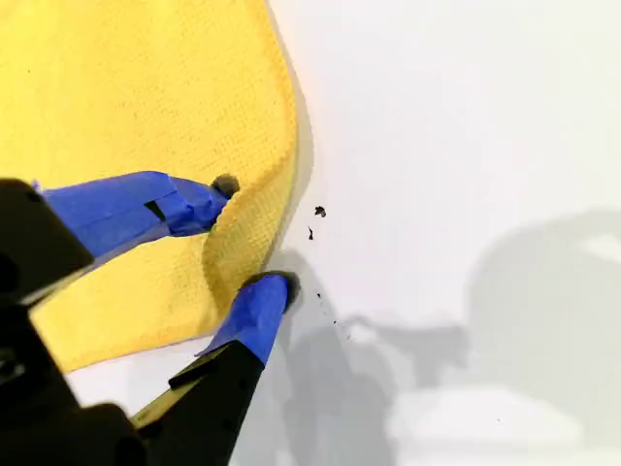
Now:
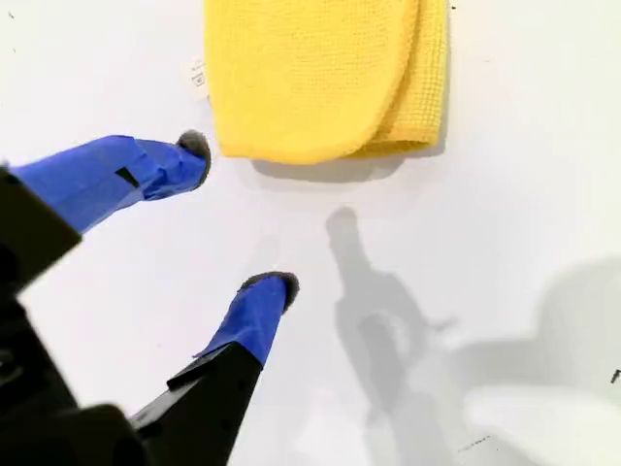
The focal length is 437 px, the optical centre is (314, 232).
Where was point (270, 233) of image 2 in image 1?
out of view
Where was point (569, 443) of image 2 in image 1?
out of view
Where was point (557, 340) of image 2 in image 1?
out of view
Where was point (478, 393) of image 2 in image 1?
out of view
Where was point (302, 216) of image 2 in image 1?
out of view
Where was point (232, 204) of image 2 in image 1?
out of view
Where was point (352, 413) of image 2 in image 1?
out of view
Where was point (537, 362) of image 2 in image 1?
out of view
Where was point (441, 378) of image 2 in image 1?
out of view
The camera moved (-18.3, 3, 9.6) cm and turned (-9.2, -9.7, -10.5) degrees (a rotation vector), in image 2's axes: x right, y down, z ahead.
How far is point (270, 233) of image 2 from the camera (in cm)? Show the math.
Same point in image 1: out of view, so can't triangulate
Depth by eye: about 19.7 cm
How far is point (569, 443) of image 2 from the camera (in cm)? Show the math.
Same point in image 1: out of view, so can't triangulate
Depth by eye: about 16.9 cm
